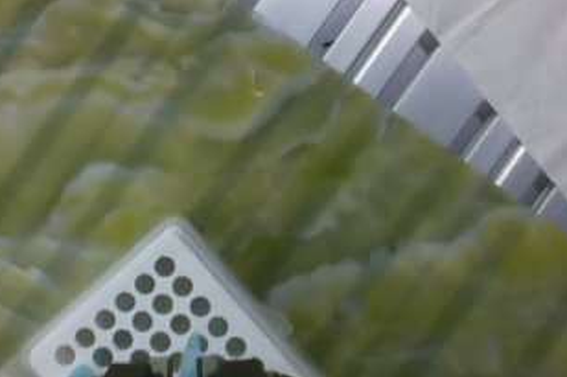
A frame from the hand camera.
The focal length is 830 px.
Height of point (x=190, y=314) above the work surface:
56 mm
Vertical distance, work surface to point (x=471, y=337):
0 mm
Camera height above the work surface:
380 mm
